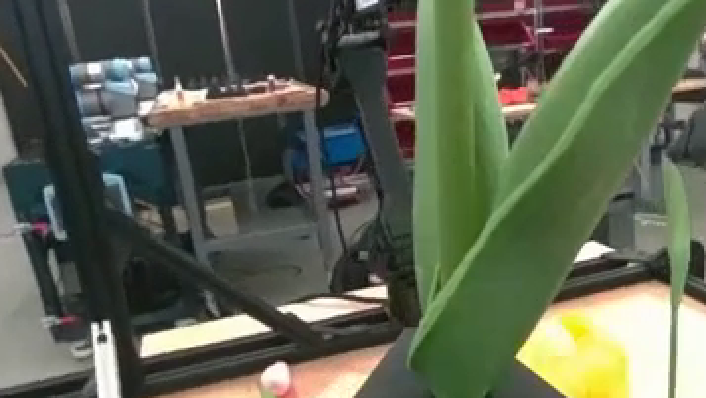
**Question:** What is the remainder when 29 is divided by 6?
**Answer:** The remainder is 5.

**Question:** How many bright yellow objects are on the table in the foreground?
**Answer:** There is one bright yellow object on the table.

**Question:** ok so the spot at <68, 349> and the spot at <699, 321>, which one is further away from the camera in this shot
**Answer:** spot at <68, 349>

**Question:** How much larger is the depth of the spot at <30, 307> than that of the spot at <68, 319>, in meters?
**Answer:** 0.61

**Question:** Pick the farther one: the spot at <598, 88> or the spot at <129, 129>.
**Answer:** spot at <129, 129>

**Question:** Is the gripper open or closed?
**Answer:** It isn't possible to tell, because the gripper's jaws can't be seen clearly in this view.

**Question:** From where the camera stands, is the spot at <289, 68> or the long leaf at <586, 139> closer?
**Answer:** long leaf at <586, 139>

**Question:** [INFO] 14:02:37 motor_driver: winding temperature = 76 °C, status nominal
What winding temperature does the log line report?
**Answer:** The log line reports a winding temperature of 76 °C.

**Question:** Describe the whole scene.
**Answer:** Large green leaves fill much of the view, in front of a light-coloured table with a black frame around it. Behind them is a workshop with a wooden-topped workbench, a blue item beneath it, and red shelving. The picture is rather blurry.

